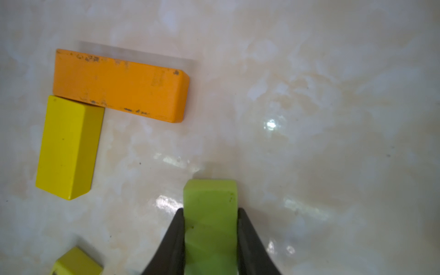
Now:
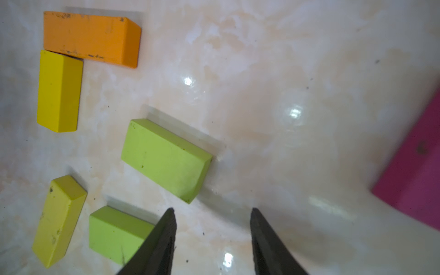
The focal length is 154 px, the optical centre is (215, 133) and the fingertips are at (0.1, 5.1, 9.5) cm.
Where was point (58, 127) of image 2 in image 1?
[70, 194]
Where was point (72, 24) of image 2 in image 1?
[102, 69]
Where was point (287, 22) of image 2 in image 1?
[366, 88]
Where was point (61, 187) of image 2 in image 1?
[67, 268]
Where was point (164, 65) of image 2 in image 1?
[219, 120]
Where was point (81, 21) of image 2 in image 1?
[115, 67]
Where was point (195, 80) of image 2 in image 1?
[258, 139]
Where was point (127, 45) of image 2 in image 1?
[180, 100]
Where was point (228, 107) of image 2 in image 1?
[299, 170]
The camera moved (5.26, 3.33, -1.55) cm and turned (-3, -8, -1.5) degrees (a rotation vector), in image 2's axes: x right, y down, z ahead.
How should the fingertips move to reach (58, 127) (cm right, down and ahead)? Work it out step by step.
Match in image 1: (70, 194)
Lens distortion: small
Without the rotation = (70, 194) rotated by (3, 8, 1.5) degrees = (107, 176)
Parallax in x = 107 - 58 = 49 px
Pixels from centre = 107 - 215 = -108 px
Depth = (focal length * move right - pixels from centre * move ahead) / parallax = (154 * 5.26 - (-108) * (-1.55)) / 49 = (810.04 - 167.4) / 49 = 642.64 / 49 = 13.1 cm
Right of the camera = (x - centre x) * depth / focal length = (58 - 215) * 13.1 / 154 = -13.4 cm
Down from the camera = (y - centre y) * depth / focal length = (127 - 133) * 13.1 / 154 = -0.5 cm
Offset = (right, down, depth) - fingertips = (-13.4, -0.5, 13.1) - (0.1, 5.1, 9.5) = (-13.5, -5.6, 3.6) cm
Between the fingers? no
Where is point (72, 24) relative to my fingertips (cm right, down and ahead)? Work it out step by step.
Match in image 1: (102, 69)
Lens distortion: small
Without the rotation = (102, 69) rotated by (3, 8, 1.5) degrees = (132, 63)
Parallax in x = 132 - 72 = 60 px
Pixels from centre = 132 - 215 = -83 px
Depth = (focal length * move right - pixels from centre * move ahead) / parallax = (154 * 5.26 - (-83) * (-1.55)) / 60 = (810.04 - 128.65) / 60 = 681.39 / 60 = 11.4 cm
Right of the camera ≈ -10.6 cm
Down from the camera ≈ -7.6 cm
Offset = (right, down, depth) - fingertips = (-10.6, -7.6, 11.4) - (0.1, 5.1, 9.5) = (-10.7, -12.7, 1.9) cm
Between the fingers? no
